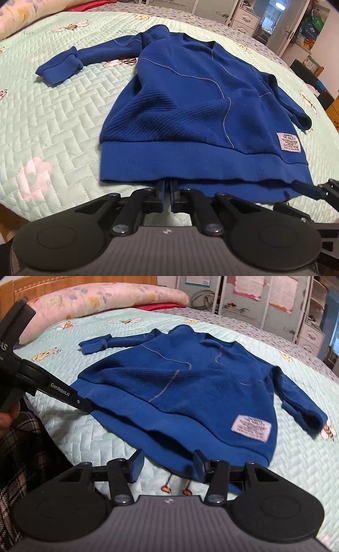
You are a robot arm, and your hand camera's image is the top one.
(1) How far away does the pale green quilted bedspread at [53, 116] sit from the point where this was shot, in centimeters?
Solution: 17.7
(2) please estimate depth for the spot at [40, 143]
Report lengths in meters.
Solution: 0.151
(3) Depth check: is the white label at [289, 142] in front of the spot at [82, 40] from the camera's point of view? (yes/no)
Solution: Yes
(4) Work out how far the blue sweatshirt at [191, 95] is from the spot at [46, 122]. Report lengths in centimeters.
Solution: 22.3
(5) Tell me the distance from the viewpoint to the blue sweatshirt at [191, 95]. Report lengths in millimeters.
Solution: 243
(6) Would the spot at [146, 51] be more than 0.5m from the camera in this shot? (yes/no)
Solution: No
